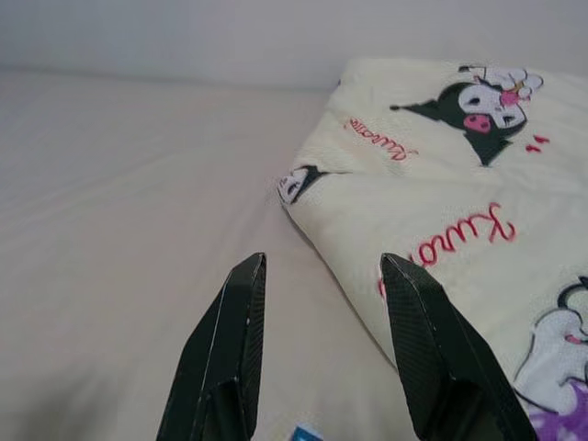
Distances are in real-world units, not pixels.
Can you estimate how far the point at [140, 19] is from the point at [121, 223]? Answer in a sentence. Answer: The actual distance between the point at [121, 223] and the point at [140, 19] is close to 559 millimeters.
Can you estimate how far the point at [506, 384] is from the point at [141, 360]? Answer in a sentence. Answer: The actual distance between the point at [141, 360] and the point at [506, 384] is close to 417 millimeters.
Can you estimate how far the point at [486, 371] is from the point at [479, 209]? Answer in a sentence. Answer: The actual distance between the point at [479, 209] and the point at [486, 371] is close to 352 millimeters.
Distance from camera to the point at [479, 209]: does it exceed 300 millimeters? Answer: Yes.
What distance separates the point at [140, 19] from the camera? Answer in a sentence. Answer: The point at [140, 19] lies at roughly 859 millimeters from the camera.
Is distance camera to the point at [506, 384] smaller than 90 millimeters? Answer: Yes.
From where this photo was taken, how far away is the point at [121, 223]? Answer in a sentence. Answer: The depth of the point at [121, 223] is 564 millimeters.
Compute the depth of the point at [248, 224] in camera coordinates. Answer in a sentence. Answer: Looking through the camera, the point at [248, 224] is about 546 millimeters away.
